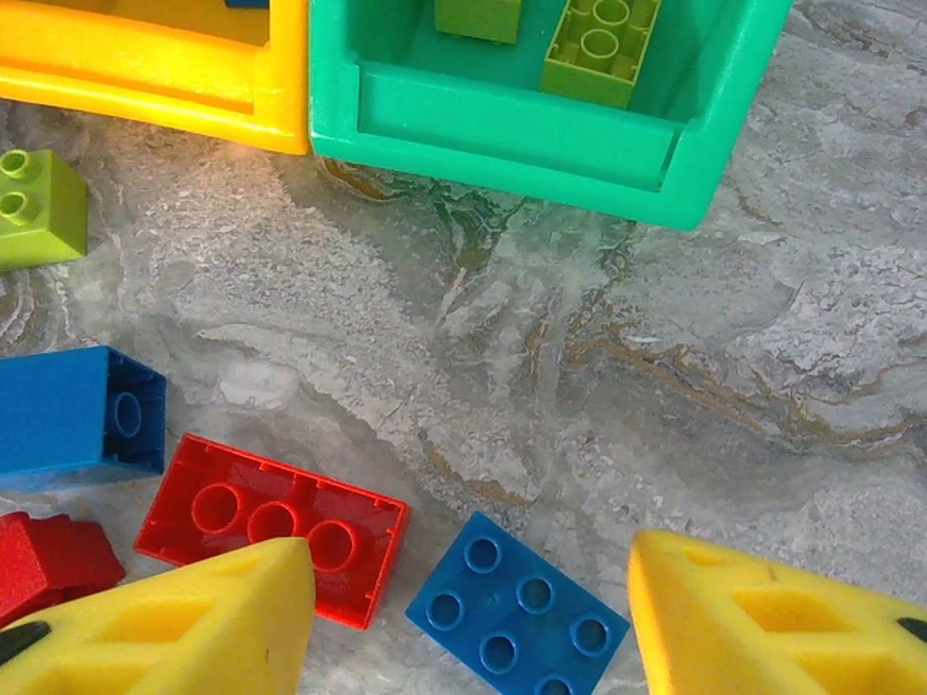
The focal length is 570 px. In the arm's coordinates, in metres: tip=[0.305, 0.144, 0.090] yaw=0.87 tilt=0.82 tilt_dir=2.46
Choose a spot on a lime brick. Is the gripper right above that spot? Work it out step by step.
Lime brick: at (44, 194)
Where the gripper would land: (475, 564)
Gap right in the image ≈ -0.136 m
Gap up in the image ≈ 0.113 m
Image right, in the arm's axes = (cos(yaw), sin(yaw)) = (cos(0.87), sin(0.87)) = (0.645, 0.764)
Image up, in the arm's axes = (-sin(yaw), cos(yaw)) = (-0.764, 0.645)
Move = gap right × image right + gap up × image up = -0.136 × (0.645, 0.764) + 0.113 × (-0.764, 0.645) = (-0.174, -0.031) m
New position = tip + move = (0.305, 0.144) + (-0.174, -0.031) = (0.131, 0.113) m
Distance to move = √((-0.174)² + (-0.031)²) = 0.177 m
Lined up (within 0.02 m)? 0.177 ≥ 0.02, so no
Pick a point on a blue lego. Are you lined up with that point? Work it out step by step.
Blue lego: at (529, 630)
Where the gripper would land: (475, 564)
Gap right in the image ≈ 0.013 m
Gap up in the image ≈ -0.015 m
Image right, in the arm's axes = (cos(yaw), sin(yaw)) = (cos(0.87), sin(0.87)) = (0.645, 0.764)
Image up, in the arm's axes = (-sin(yaw), cos(yaw)) = (-0.764, 0.645)
Move = gap right × image right + gap up × image up = 0.013 × (0.645, 0.764) + (-0.015) × (-0.764, 0.645) = (0.020, 0.000) m
New position = tip + move = (0.305, 0.144) + (0.020, 0.000) = (0.325, 0.144) m
Distance to move = √(0.020² + 0.000²) = 0.02000 m
Lined up (within 0.02 m)? 0.02000 ≥ 0.02, so no
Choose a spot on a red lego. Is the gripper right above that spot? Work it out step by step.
Red lego: at (223, 498)
Where the gripper would land: (475, 564)
Gap right in the image ≈ -0.067 m
Gap up in the image ≈ 0.017 m
Image right, in the arm's axes = (cos(yaw), sin(yaw)) = (cos(0.87), sin(0.87)) = (0.645, 0.764)
Image up, in the arm's axes = (-sin(yaw), cos(yaw)) = (-0.764, 0.645)
Move = gap right × image right + gap up × image up = -0.067 × (0.645, 0.764) + 0.017 × (-0.764, 0.645) = (-0.056, -0.040) m
New position = tip + move = (0.305, 0.144) + (-0.056, -0.040) = (0.249, 0.104) m
Distance to move = √((-0.056)² + (-0.040)²) = 0.069 m
Lined up (within 0.02 m)? 0.069 ≥ 0.02, so no
